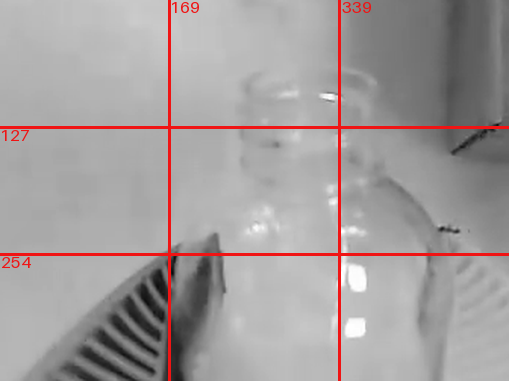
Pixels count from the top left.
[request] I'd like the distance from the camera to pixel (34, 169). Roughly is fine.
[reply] About 214 mm.
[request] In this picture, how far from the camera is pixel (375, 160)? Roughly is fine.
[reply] About 202 mm.
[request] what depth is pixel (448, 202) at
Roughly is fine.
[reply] About 199 mm.
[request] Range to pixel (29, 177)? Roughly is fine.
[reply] About 214 mm.
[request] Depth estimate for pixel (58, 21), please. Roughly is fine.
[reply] About 214 mm.
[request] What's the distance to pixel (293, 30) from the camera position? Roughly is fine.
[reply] About 206 mm.
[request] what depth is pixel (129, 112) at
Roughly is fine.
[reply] About 211 mm.
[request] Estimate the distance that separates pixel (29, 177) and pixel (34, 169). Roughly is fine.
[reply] About 3 mm.
